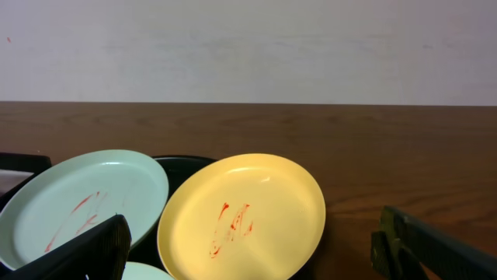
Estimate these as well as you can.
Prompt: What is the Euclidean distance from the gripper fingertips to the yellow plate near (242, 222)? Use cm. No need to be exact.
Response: Roughly 20 centimetres

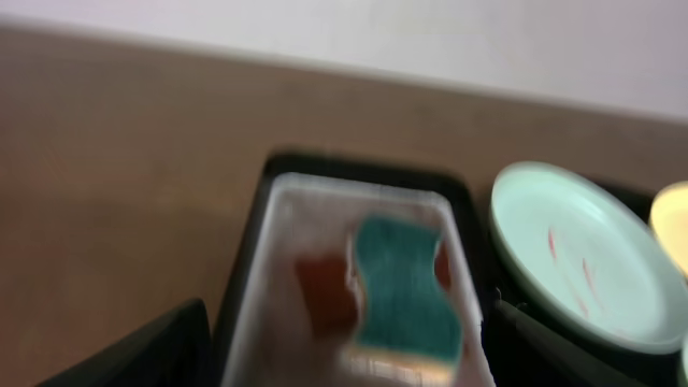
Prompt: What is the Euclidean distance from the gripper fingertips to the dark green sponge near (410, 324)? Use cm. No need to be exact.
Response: Roughly 16 centimetres

